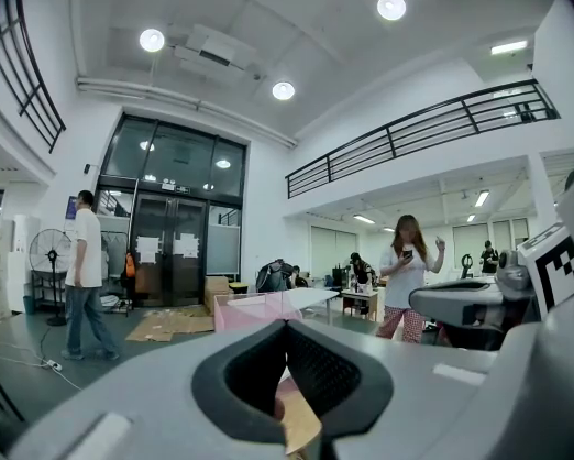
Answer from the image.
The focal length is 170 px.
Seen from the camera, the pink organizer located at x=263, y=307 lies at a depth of 0.68 m.
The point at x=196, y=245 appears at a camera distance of 3.39 m.
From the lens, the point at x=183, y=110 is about 3.17 m away.
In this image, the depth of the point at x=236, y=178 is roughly 4.31 m.
